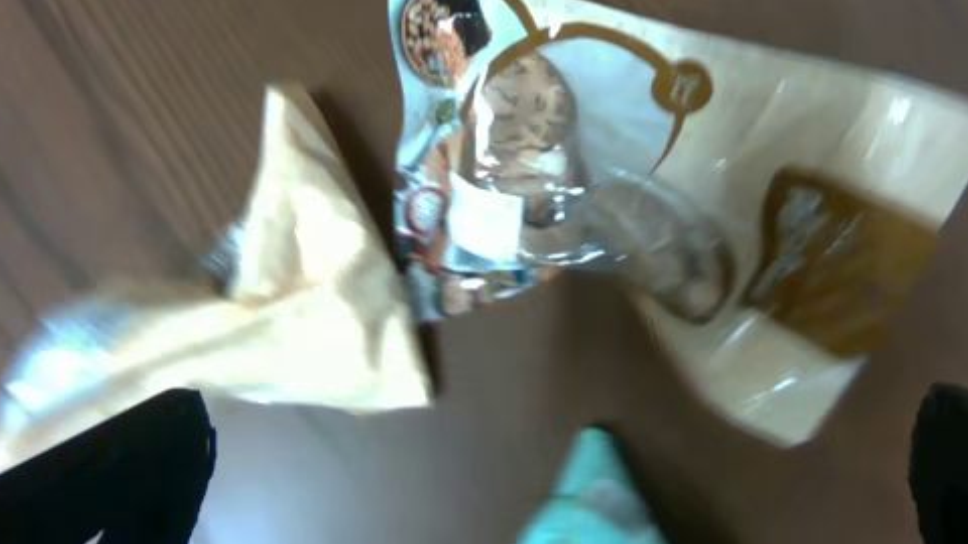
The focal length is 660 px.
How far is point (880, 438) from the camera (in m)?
0.303
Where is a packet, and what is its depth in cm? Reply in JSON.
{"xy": [724, 168], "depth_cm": 27.2}
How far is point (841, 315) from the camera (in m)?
0.268
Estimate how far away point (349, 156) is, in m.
0.323
